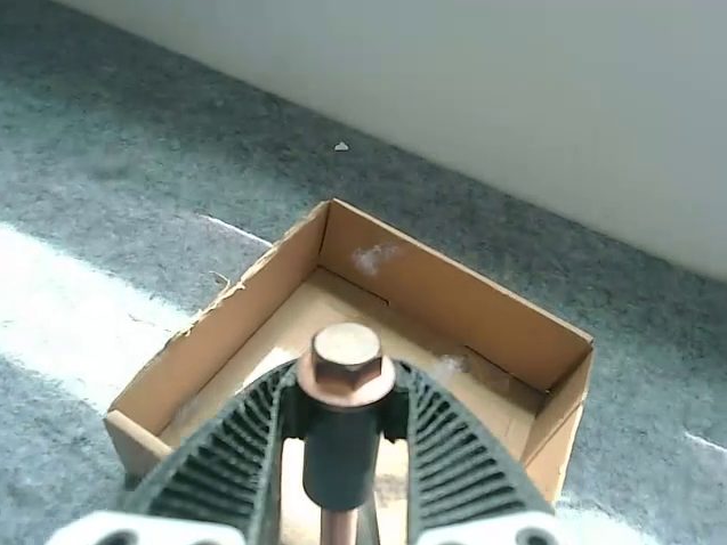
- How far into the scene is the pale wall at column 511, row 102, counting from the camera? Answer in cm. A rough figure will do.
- 36 cm from the camera.
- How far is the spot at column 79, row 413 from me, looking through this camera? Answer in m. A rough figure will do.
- The depth is 0.23 m.
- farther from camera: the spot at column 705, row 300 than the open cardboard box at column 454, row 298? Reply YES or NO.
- YES
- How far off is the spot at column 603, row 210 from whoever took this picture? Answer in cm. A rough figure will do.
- Approximately 39 cm.
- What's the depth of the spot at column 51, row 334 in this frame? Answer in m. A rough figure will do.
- Roughly 0.25 m.
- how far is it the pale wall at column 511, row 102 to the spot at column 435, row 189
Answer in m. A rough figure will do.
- They're about 0.08 m apart.
